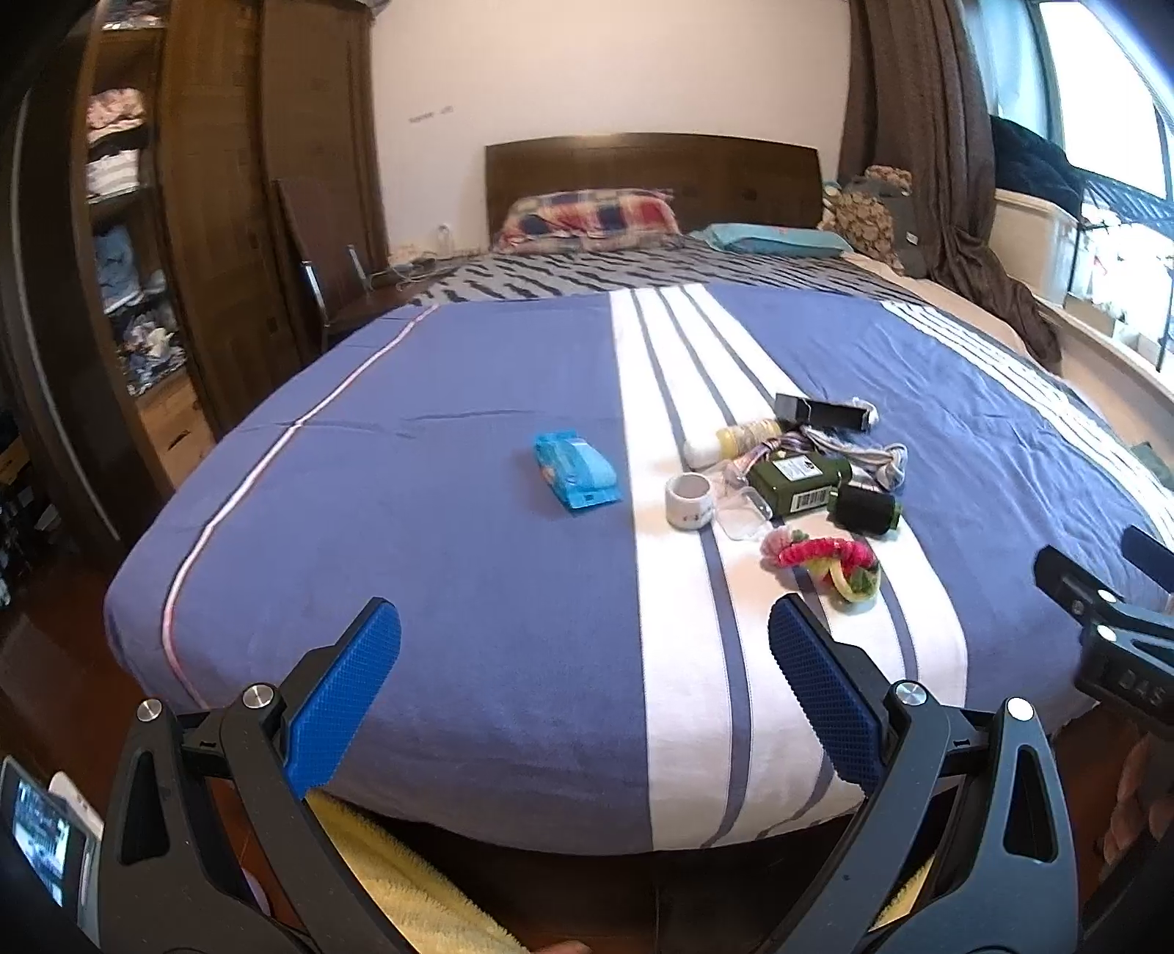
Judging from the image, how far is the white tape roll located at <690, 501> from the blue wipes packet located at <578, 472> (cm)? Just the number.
8.6
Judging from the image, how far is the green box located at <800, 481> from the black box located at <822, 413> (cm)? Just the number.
8.3
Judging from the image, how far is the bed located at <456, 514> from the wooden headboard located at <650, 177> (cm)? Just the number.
182.8
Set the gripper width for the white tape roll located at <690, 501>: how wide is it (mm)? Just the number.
33
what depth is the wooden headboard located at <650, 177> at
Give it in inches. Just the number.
62.6
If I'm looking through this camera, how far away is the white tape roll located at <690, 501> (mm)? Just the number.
287
